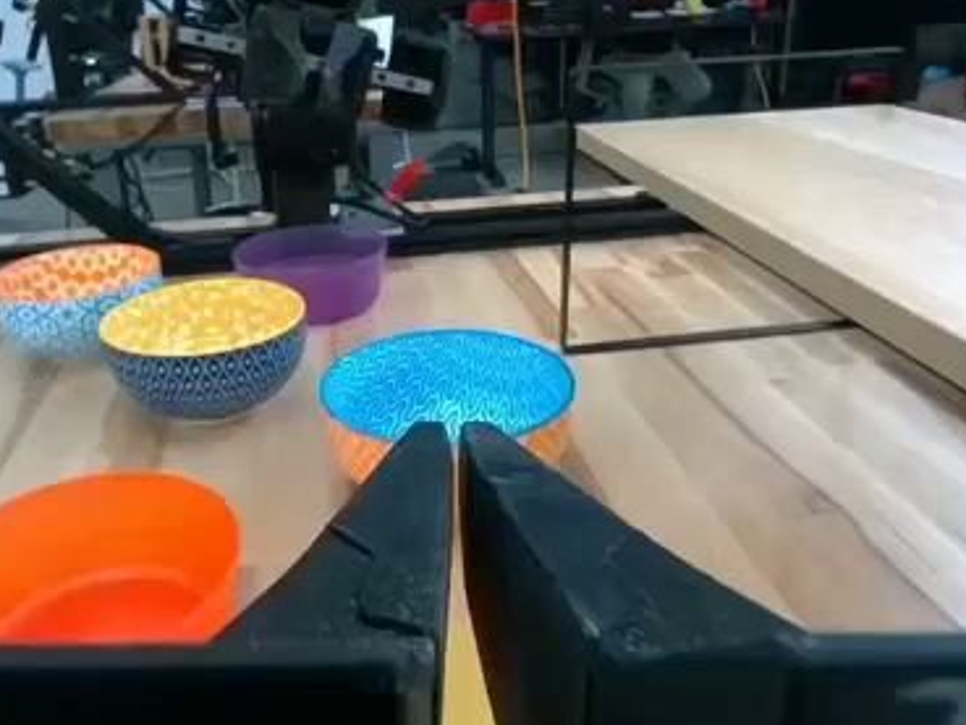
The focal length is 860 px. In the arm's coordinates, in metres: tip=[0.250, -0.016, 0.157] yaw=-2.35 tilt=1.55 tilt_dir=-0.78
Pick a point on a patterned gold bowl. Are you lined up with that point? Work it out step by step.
Patterned gold bowl: at (226, 354)
Where the gripper would land, going straight down: below the picture
Error right in the picture ≈ -0.098 m
Error up in the picture ≈ 0.317 m
Picture right, in the arm's axes = (cos(yaw), sin(yaw)) = (cos(-2.35), sin(-2.35)) = (-0.703, -0.711)
Picture up, in the arm's axes = (-sin(yaw), cos(yaw)) = (0.711, -0.703)
Move = error right * picture right + error up * picture up = -0.098 * (-0.703, -0.711) + 0.317 * (0.711, -0.703) = (0.294, -0.153) m
Target = tip + move = (0.250, -0.016) + (0.294, -0.153) = (0.544, -0.169) m
Distance to move = sqrt(0.294^2 + (-0.153)^2) = 0.331 m
Lined up (within 0.02 m)? 0.331 >= 0.02, so no
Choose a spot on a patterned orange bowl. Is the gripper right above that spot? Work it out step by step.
Patterned orange bowl: at (454, 378)
Where the gripper would land, going straight down: below the picture
Error right in the picture ≈ 0.019 m
Error up in the picture ≈ 0.301 m
Picture right, in the arm's axes = (cos(yaw), sin(yaw)) = (cos(-2.35), sin(-2.35)) = (-0.703, -0.711)
Picture up, in the arm's axes = (-sin(yaw), cos(yaw)) = (0.711, -0.703)
Move = error right * picture right + error up * picture up = 0.019 * (-0.703, -0.711) + 0.301 * (0.711, -0.703) = (0.201, -0.225) m
Target = tip + move = (0.250, -0.016) + (0.201, -0.225) = (0.451, -0.241) m
Distance to move = sqrt(0.201^2 + (-0.225)^2) = 0.302 m
Lined up (within 0.02 m)? 0.302 >= 0.02, so no
